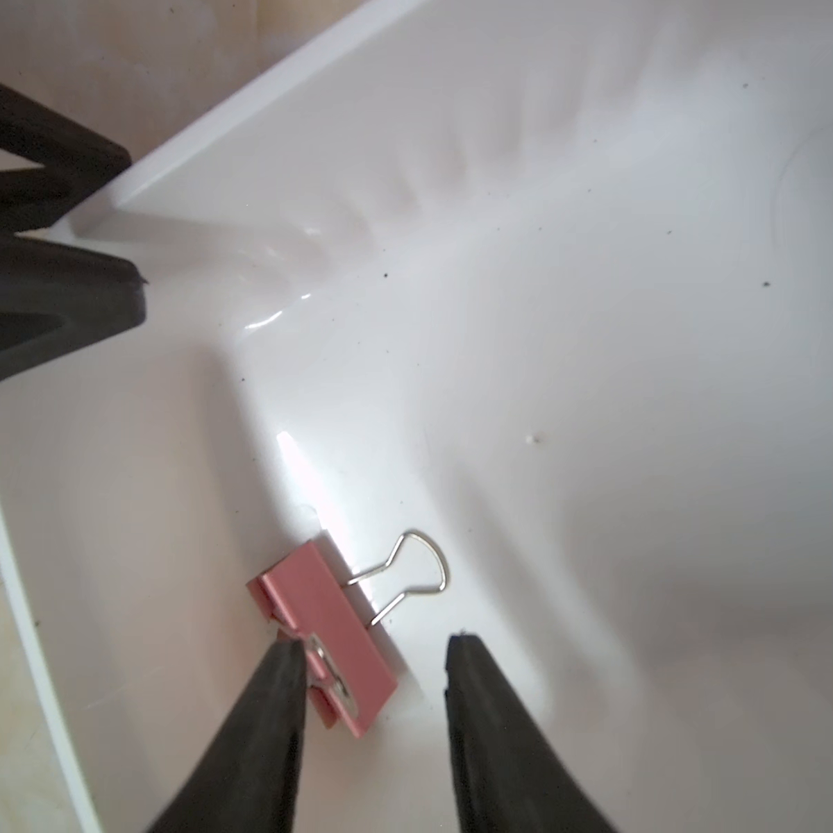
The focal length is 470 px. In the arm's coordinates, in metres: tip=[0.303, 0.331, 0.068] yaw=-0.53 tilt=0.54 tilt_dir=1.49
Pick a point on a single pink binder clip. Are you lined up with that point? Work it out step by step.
Single pink binder clip: pixel (327, 629)
Going straight down, the gripper lands at: (414, 586)
Gap right in the picture ≈ -0.025 m
Gap up in the picture ≈ -0.011 m
Picture right, in the arm's axes = (cos(yaw), sin(yaw)) = (cos(-0.53), sin(-0.53)) = (0.863, -0.506)
Picture up, in the arm's axes = (-sin(yaw), cos(yaw)) = (0.506, 0.863)
Move = gap right · picture right + gap up · picture up = -0.025 · (0.863, -0.506) + (-0.011) · (0.506, 0.863) = (-0.027, 0.003) m
New position = tip + move = (0.303, 0.331) + (-0.027, 0.003) = (0.276, 0.334) m
Distance to move = √((-0.027)² + 0.003²) = 0.027 m
Lined up (within 0.02 m)? 0.027 ≥ 0.02, so no
